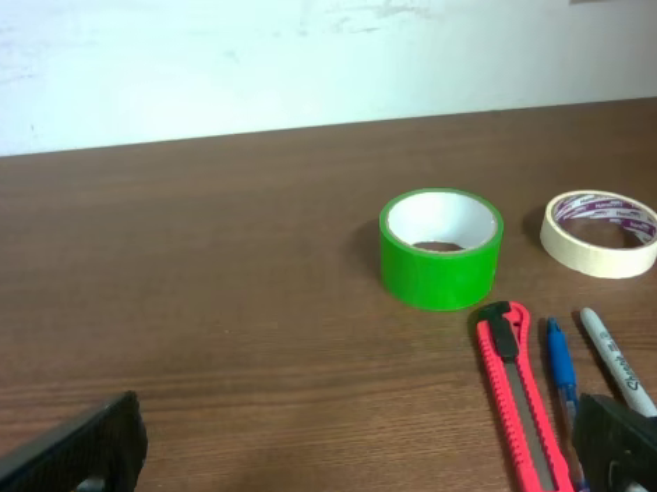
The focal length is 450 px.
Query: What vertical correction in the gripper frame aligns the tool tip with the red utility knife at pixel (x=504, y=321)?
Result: It's 9.6 centimetres down.
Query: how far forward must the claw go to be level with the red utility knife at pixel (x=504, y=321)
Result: Around 18.0 centimetres to go.
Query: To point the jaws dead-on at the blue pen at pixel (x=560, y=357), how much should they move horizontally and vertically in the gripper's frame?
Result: You'd move 12.0 centimetres to the right and 10.4 centimetres down.
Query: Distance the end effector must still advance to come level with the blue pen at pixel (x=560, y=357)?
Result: 15.3 centimetres along the approach axis.
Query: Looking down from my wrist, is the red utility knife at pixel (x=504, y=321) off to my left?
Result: No
